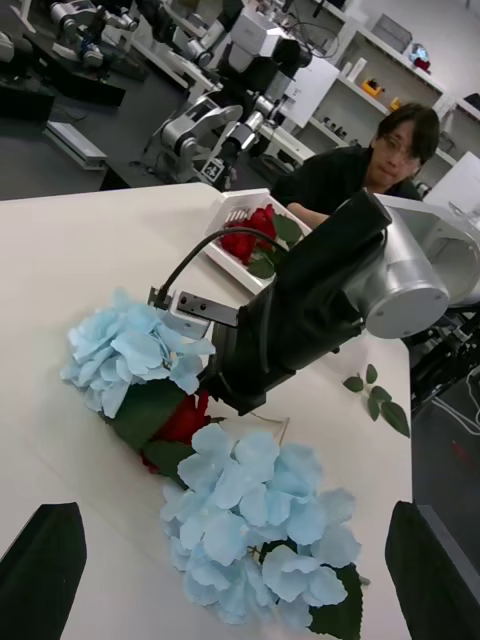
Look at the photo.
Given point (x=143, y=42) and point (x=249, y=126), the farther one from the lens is point (x=143, y=42).
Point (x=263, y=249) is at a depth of 0.82 m.
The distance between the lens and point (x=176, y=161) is 2.23 m.
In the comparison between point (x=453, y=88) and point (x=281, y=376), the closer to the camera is point (x=281, y=376).
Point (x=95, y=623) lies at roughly 0.27 m from the camera.
